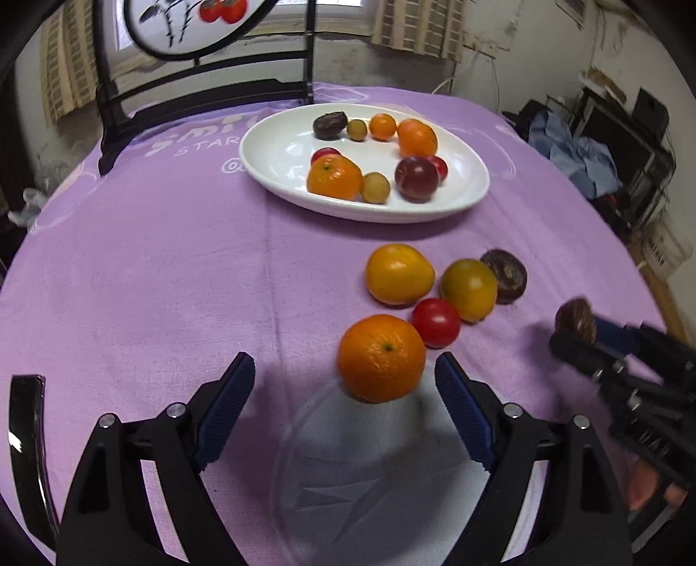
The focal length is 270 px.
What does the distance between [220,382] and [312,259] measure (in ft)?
0.367

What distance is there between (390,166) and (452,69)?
102.1 cm

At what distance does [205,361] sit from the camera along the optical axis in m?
0.135

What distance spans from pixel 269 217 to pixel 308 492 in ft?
0.633

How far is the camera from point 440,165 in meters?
0.229

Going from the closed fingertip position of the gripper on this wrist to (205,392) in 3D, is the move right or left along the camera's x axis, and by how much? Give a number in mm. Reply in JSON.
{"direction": "left", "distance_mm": 50}

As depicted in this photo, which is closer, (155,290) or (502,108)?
(155,290)

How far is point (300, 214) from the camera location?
21.0cm

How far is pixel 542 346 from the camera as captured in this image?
0.513 feet

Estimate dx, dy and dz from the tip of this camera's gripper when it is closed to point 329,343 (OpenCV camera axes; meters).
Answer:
(-0.008, -0.002, 0.019)

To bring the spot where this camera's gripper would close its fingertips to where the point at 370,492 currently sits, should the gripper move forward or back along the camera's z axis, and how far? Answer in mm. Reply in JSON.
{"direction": "back", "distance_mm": 27}

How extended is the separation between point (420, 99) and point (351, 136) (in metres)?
0.271

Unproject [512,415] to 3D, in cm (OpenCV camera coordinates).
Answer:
(5.4, 4.2, 6.6)

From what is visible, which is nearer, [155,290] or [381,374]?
[381,374]

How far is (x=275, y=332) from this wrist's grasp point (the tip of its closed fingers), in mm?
45

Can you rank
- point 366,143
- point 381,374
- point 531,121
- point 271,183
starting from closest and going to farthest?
point 381,374
point 271,183
point 366,143
point 531,121

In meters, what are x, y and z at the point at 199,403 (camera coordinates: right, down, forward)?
(-0.050, 0.040, 0.076)

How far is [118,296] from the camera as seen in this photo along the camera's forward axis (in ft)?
0.490

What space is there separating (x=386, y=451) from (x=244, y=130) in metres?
0.378

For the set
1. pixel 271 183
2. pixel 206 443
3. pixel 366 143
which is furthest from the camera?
pixel 366 143

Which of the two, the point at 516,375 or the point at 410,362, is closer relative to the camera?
the point at 410,362

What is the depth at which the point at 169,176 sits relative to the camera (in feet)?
0.772

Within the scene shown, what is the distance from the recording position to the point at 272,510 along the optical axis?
9.4 centimetres

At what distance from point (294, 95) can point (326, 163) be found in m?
0.259

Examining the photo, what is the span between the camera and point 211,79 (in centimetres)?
67.0

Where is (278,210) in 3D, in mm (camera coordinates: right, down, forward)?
(-54, -62, 210)

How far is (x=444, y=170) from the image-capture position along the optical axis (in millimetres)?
231
